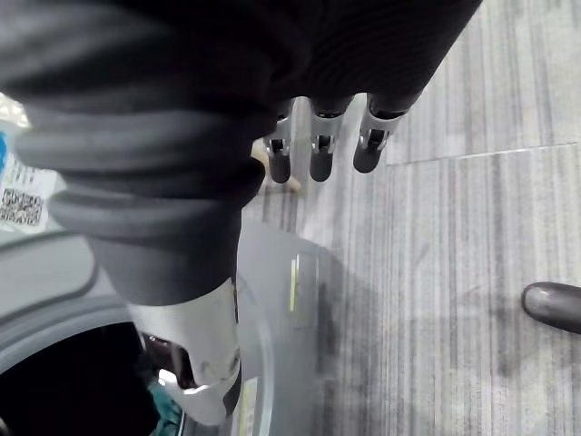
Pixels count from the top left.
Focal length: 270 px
What's the depth of the spot at pixel x=509, y=230 in this frame?
50.7 centimeters.

Between the spot at pixel x=558, y=413 and the spot at pixel x=297, y=160, which is further from where the shot was taken?
The spot at pixel x=297, y=160.

Find the distance between the spot at pixel x=418, y=411 and the spot at pixel x=558, y=413.
21.7 centimeters.

